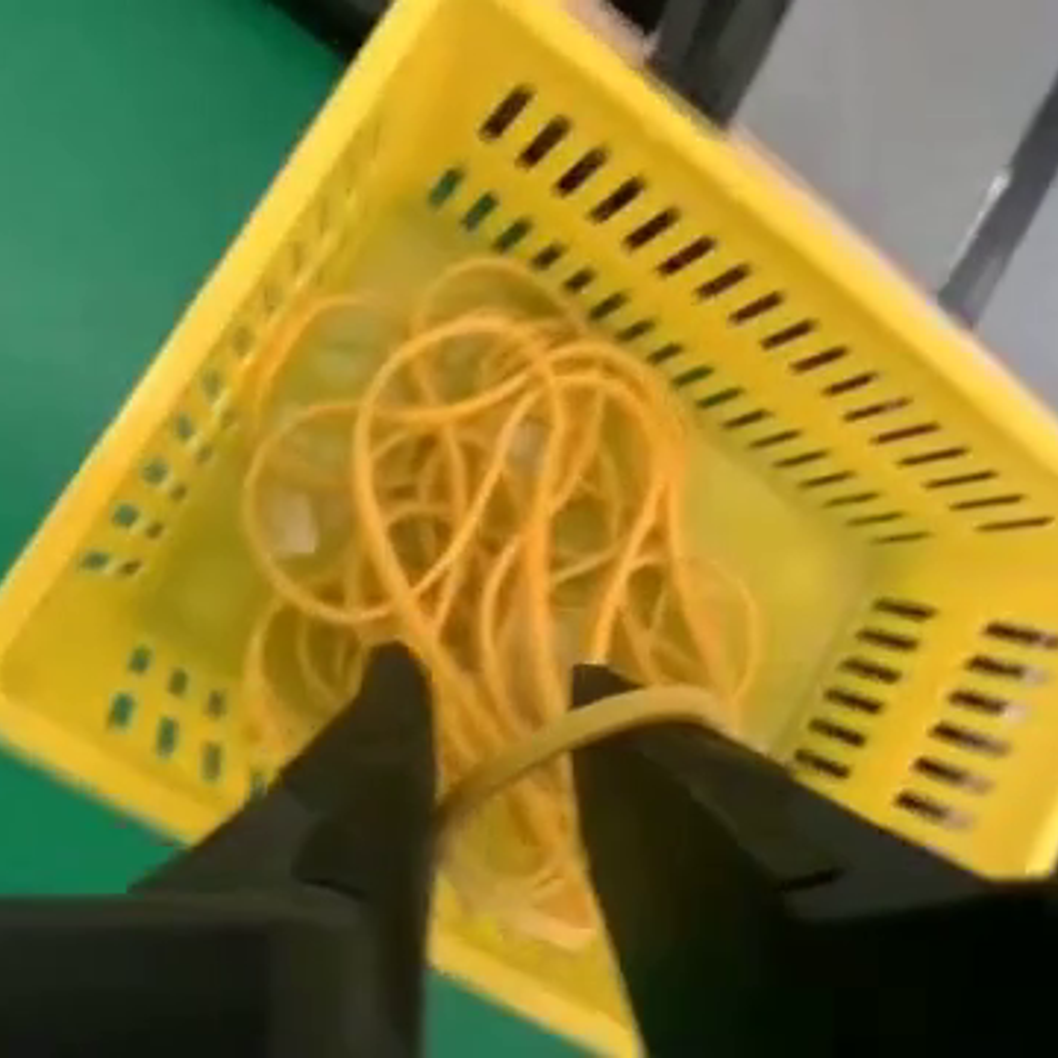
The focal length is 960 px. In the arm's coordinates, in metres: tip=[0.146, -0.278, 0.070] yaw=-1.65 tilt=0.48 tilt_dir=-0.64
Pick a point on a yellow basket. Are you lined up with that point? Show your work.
Yellow basket: pixel (968, 574)
Going straight down, the gripper lands at: (377, 652)
Gap right in the image ≈ 0.106 m
Gap up in the image ≈ 0.014 m
Image right, in the arm's axes = (cos(yaw), sin(yaw)) = (cos(-1.65), sin(-1.65)) = (-0.079, -0.997)
Image up, in the arm's axes = (-sin(yaw), cos(yaw)) = (0.997, -0.079)
Move = gap right * image right + gap up * image up = 0.106 * (-0.079, -0.997) + 0.014 * (0.997, -0.079) = (0.006, -0.107) m
New position = tip + move = (0.146, -0.278) + (0.006, -0.107) = (0.152, -0.385) m
Length of the move = sqrt(0.006^2 + (-0.107)^2) = 0.107 m
Lined up (within 0.02 m)? 0.107 >= 0.02, so no
